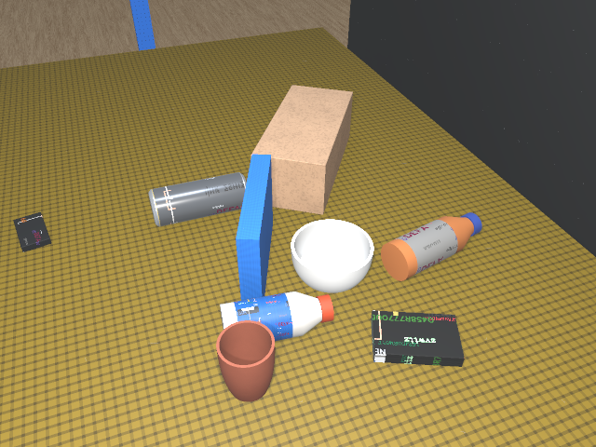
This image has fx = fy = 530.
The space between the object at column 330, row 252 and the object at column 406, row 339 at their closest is 4.3 centimeters.
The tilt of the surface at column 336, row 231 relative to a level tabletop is 83 deg.
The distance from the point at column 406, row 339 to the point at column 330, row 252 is 16.7 centimeters.
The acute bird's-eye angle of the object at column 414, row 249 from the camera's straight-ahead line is 56 deg.
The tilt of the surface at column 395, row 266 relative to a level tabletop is 90 deg.
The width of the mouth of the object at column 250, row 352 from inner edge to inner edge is 5.0 centimeters.
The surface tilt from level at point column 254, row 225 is 0 deg.
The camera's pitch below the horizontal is 39 deg.
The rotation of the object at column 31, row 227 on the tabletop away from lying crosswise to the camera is 59 deg.
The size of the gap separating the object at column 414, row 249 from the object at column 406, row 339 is 5.2 centimeters.
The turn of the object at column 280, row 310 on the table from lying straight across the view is 14 deg.
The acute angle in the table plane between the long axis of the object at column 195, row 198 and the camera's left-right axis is 20 deg.
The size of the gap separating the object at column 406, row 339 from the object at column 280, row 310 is 4.5 centimeters.
